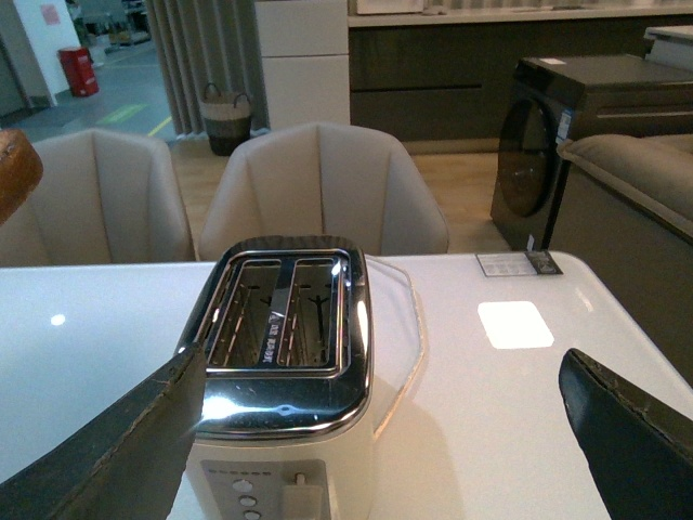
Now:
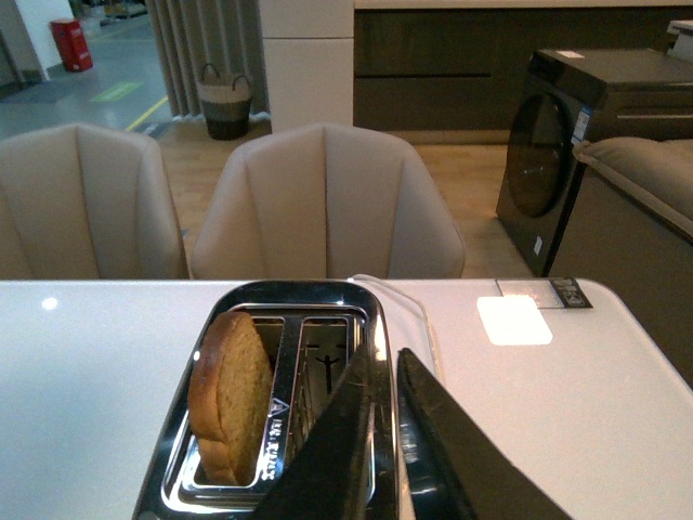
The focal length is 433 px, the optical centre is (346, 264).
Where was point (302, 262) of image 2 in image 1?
hidden
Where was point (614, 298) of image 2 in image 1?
[583, 266]
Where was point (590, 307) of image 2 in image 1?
[561, 273]
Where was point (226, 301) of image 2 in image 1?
[232, 248]
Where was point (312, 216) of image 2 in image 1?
[308, 206]
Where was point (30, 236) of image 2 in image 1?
[51, 232]
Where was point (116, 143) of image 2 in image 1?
[129, 145]
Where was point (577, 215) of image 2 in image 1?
[565, 210]
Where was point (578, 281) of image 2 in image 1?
[551, 253]
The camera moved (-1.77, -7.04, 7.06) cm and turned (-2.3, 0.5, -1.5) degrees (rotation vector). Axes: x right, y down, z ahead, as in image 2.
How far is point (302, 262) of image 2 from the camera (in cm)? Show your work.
Same point in image 1: hidden, so can't triangulate
Depth ≈ 87.1 cm
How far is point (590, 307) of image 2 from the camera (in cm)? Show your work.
Same point in image 1: (561, 273)
Lens distortion: small
With the camera's turn undone = (561, 273) rotated by (2.3, -0.5, 1.5) degrees = (556, 261)
Parallax in y = 261 − 307 = -46 px
Pixels from centre = 261 − 264 = -3 px
Depth = (focal length × move down − pixels from centre × move ahead) ÷ parallax = (433 × (-7.04) − (-3) × 7.06) ÷ (-46) = (-3048.32 − (-21.18)) ÷ (-46) = -3027.14 ÷ (-46) = 65.8 cm
